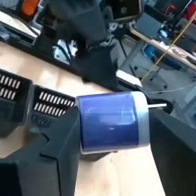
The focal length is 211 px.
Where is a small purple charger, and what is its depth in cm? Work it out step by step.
Pixel: (111, 121)
Edges: (120, 92), (125, 148)
Size in pixels = sqrt((125 - 120)^2 + (148 - 92)^2) = 56 px
True size ≈ 2.4 cm
Distance = focal length * true size / size in pixels = 211 * 2.4 / 56 = 9.0 cm
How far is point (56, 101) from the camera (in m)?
0.390
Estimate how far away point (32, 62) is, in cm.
52.2
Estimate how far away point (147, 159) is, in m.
0.454
